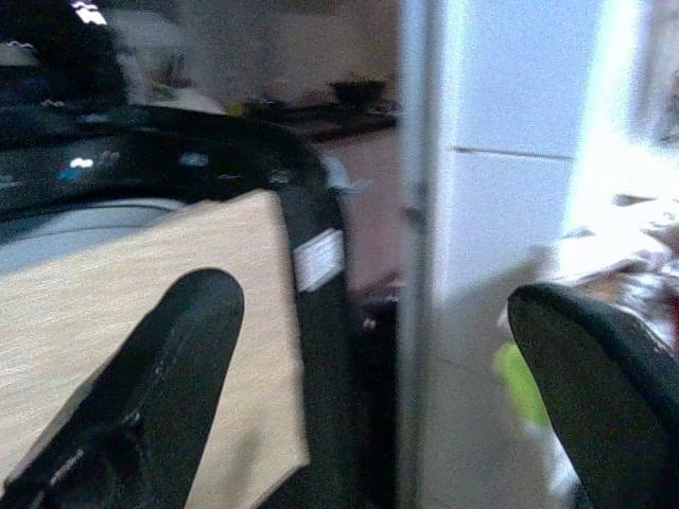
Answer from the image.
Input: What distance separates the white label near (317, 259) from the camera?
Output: 45.4 centimeters
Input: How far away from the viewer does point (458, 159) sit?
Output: 46.1 centimeters
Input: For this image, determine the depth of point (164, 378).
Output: 6.5 centimeters
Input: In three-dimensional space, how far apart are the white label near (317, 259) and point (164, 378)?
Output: 39.0 centimeters
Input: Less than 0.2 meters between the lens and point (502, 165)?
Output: no
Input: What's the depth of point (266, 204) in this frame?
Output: 38.3 centimeters
